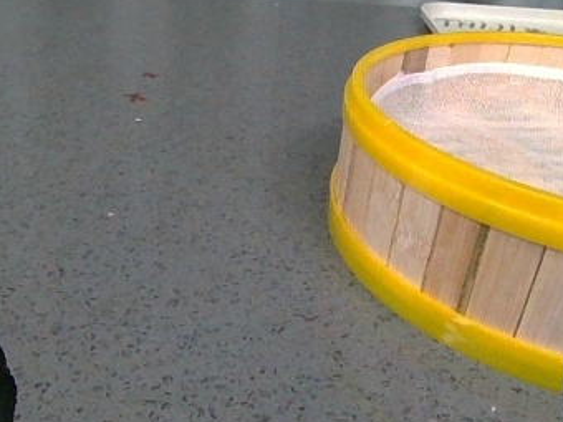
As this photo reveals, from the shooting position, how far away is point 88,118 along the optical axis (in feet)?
1.312

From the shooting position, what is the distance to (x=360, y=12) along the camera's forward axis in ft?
2.303

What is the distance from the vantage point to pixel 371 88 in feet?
1.043

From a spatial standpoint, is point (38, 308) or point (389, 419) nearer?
point (389, 419)

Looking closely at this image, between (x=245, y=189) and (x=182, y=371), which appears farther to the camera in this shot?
(x=245, y=189)

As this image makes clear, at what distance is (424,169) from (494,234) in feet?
0.104

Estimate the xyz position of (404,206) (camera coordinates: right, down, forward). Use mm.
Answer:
(43, -2, 241)

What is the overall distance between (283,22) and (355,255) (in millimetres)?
427

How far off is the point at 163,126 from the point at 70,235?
0.132m

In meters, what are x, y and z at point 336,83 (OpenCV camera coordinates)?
(0.039, -0.092, 0.490)

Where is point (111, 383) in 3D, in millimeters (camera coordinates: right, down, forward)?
(-55, 56, 210)

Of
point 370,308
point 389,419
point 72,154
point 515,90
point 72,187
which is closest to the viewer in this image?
point 389,419

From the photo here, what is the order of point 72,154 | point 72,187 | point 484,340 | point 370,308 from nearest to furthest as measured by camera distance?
point 484,340 → point 370,308 → point 72,187 → point 72,154

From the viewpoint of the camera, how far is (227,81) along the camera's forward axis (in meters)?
0.477

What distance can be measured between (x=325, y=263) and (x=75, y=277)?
0.340ft

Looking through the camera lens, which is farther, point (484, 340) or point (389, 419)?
point (484, 340)

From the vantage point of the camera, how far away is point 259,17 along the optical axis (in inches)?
25.80

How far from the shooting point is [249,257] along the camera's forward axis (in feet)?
0.922

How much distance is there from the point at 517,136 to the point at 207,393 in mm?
223

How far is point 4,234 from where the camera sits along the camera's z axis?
280 mm

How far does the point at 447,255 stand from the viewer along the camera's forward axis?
232mm

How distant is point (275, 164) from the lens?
0.364 meters

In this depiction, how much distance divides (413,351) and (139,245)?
0.122m
